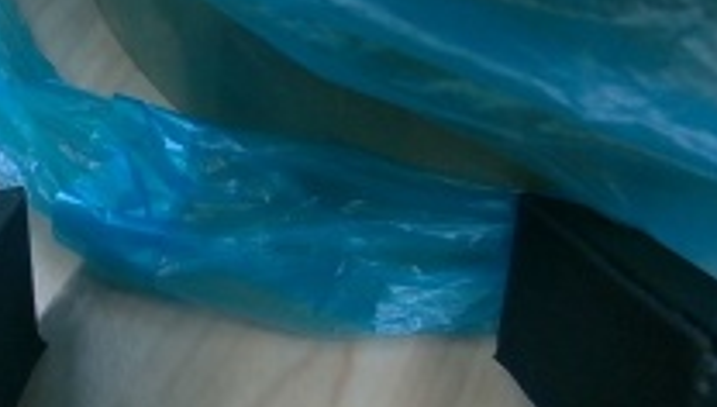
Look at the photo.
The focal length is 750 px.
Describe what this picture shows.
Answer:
A close-up of shiny, see-through plastic film between two dark gripper jaws, above a pale wood-grain surface.
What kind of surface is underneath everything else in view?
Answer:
A pale wood-grain surface
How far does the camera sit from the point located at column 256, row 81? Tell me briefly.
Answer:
About 88mm.
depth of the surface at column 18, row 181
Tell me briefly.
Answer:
90mm from the camera.
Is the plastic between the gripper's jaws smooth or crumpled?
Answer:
Crumpled
